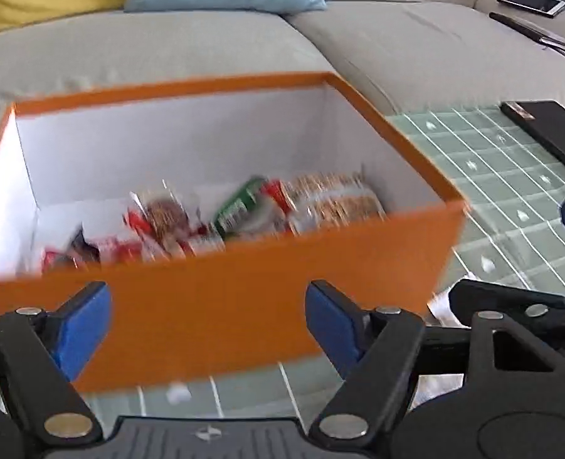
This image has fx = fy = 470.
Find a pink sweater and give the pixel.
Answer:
I don't see the pink sweater anywhere in the frame.
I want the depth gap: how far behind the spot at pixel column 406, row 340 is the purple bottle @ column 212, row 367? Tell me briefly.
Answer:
I can't see the purple bottle here.
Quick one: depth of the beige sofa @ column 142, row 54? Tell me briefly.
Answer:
In this image, the depth of the beige sofa @ column 142, row 54 is roughly 0.694 m.
